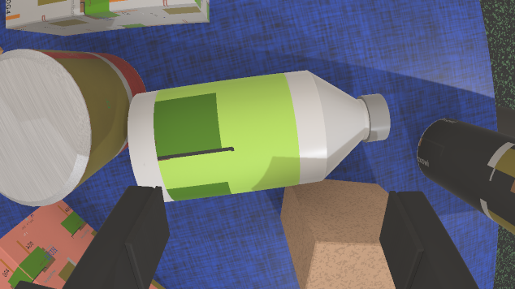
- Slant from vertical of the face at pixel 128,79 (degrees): 0
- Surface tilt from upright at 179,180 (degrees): 66
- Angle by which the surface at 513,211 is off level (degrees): 90
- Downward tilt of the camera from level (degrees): 77
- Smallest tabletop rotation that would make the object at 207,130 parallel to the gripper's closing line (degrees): 8
